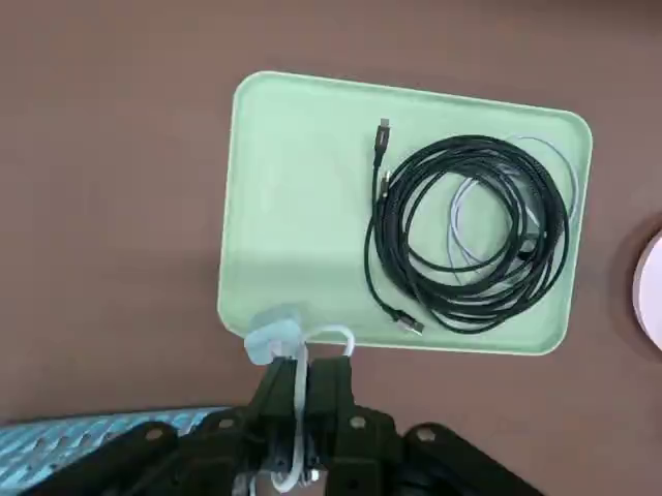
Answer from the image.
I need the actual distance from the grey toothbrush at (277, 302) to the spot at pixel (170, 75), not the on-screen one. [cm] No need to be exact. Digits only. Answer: not found
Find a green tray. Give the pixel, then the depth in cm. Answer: (295, 207), 41 cm
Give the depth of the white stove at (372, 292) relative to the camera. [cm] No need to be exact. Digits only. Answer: no white stove in this image
